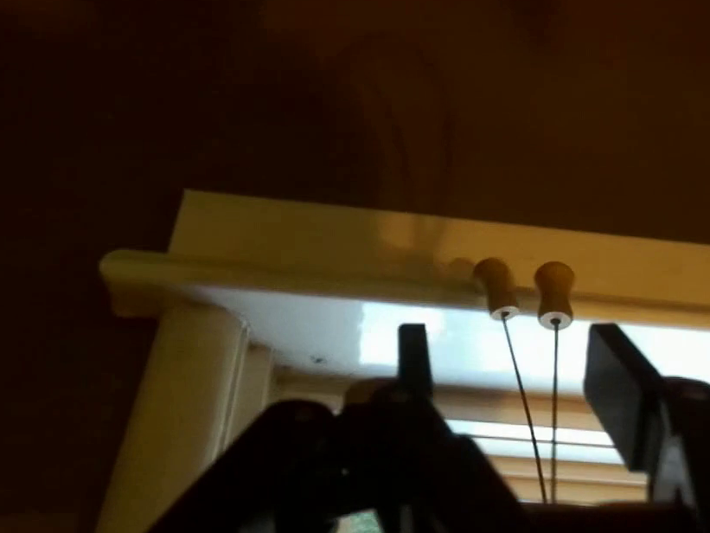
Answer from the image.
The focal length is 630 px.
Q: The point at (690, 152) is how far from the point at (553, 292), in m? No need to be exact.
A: roughly 0.22m
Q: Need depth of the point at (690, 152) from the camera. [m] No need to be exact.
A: roughly 0.45m
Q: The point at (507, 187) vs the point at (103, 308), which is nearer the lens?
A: the point at (103, 308)
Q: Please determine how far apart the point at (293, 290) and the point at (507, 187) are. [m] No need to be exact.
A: roughly 0.18m
